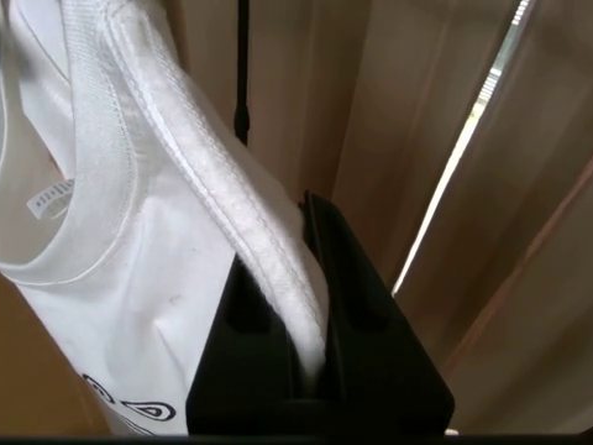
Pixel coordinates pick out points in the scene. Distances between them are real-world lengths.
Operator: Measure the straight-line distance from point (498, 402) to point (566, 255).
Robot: 20.0 in
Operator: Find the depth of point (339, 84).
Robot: 35.8 in
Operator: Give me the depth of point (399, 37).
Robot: 29.6 in
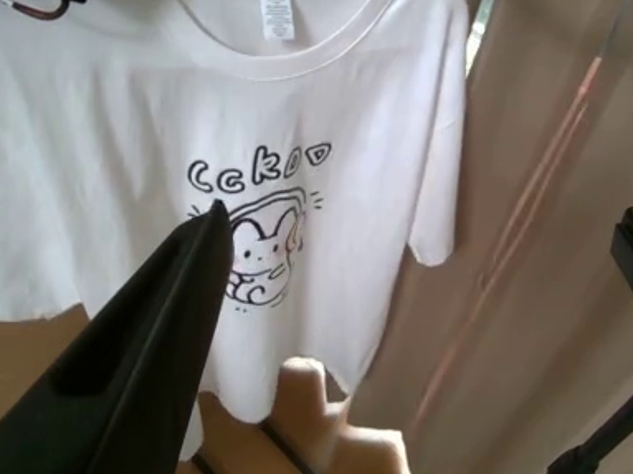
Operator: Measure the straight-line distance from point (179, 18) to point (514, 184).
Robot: 19.6 in
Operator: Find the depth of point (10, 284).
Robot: 23.3 in
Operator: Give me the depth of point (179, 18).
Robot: 19.0 in
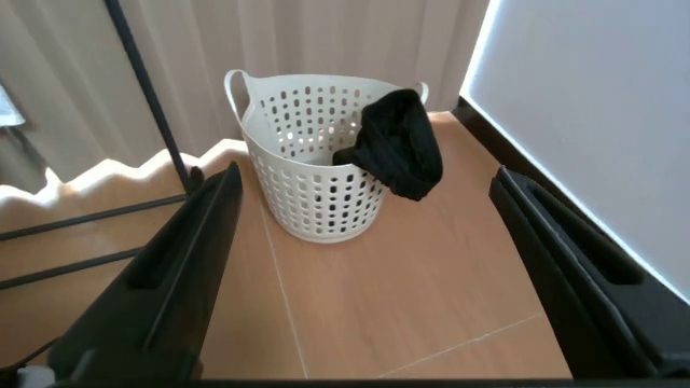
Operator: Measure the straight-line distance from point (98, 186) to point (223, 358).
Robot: 28.8 in
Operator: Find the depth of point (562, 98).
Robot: 38.3 in
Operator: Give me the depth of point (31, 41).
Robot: 31.9 in
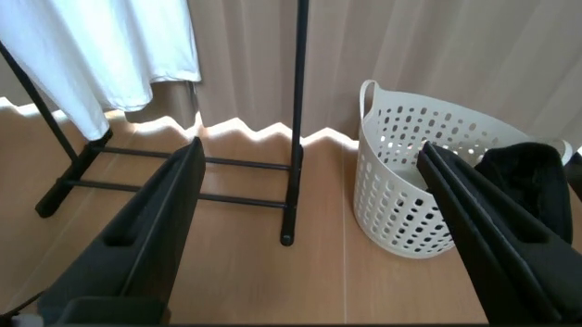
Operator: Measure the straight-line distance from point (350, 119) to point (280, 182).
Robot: 14.5 in
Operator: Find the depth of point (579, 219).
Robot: 39.6 in
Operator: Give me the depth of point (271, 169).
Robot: 43.3 in
